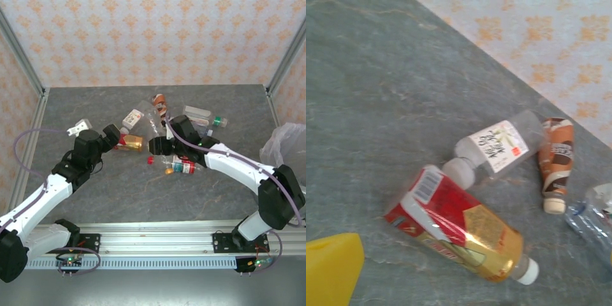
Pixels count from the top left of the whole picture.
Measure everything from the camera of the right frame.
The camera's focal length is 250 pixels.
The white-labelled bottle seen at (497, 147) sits 33.3cm from the camera.
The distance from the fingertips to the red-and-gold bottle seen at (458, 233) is 15.0cm.
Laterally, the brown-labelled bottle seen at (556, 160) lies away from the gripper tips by 11.2cm to the right.
